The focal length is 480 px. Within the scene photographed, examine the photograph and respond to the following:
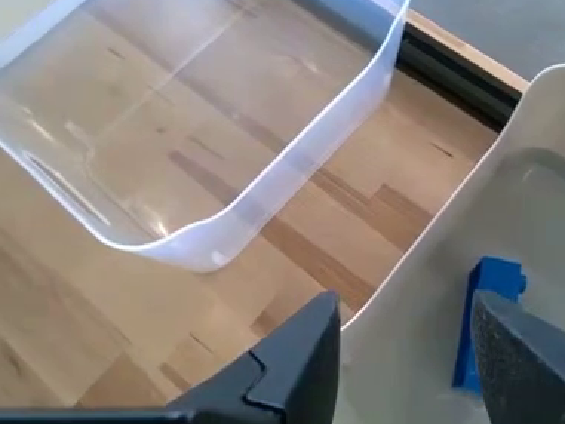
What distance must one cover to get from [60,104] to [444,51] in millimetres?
252

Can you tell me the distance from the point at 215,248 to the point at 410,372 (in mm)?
121

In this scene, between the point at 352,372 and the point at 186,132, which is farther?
the point at 186,132

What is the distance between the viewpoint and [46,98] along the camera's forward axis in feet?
1.15

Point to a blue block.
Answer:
[491,277]

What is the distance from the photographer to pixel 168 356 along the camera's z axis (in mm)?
272

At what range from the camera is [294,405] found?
0.213 ft

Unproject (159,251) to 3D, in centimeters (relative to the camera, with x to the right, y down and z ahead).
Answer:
(-5.1, 1.7, 21.6)

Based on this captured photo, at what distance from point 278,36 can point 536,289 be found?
0.766 ft

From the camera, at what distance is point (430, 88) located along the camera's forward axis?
0.986ft

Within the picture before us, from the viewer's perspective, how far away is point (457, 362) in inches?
9.36

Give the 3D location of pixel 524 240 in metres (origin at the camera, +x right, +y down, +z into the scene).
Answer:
(0.137, 0.016, 0.255)

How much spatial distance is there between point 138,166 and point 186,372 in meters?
0.13

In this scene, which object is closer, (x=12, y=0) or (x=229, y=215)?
(x=229, y=215)

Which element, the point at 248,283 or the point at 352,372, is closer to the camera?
the point at 352,372

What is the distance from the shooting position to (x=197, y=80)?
1.097 feet

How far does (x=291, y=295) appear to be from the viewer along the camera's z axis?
27.3 centimetres

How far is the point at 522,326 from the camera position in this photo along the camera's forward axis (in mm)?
77
